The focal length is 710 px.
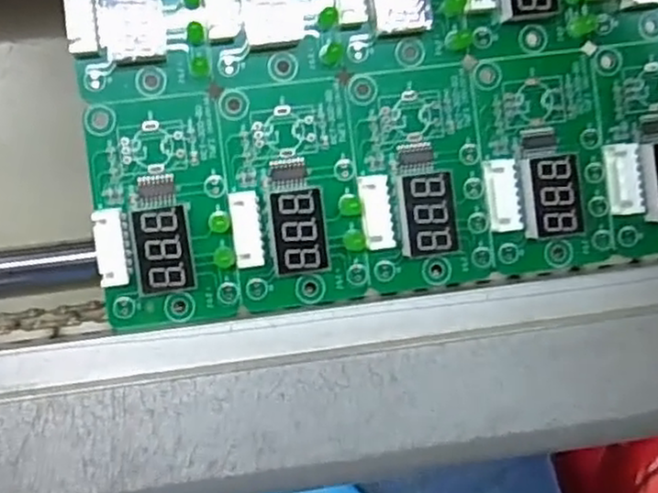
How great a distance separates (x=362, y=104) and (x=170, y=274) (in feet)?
0.233

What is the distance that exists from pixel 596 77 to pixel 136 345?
0.499 feet

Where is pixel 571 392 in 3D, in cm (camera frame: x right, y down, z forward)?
(6.5, 3.9, 20.5)

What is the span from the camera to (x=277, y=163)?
0.197 meters

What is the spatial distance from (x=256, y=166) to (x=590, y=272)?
4.10 inches

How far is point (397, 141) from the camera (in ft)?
0.666

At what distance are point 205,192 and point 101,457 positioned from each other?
0.242 ft

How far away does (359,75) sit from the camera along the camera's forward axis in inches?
7.85

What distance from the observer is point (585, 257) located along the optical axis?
21.7 centimetres

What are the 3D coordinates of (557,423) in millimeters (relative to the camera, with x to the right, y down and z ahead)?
(62, 48, 205)

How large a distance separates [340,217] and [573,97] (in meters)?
0.077

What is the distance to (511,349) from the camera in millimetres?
201

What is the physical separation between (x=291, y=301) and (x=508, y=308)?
61 mm

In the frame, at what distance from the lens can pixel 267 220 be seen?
0.633 feet

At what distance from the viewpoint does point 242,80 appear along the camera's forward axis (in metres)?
0.193

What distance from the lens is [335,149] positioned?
0.200 m

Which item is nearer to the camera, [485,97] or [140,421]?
[140,421]

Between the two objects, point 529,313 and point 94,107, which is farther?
point 529,313

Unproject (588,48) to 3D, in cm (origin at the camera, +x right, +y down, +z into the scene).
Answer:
(7.6, -5.9, 21.1)

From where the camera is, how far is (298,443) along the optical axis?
19.3cm
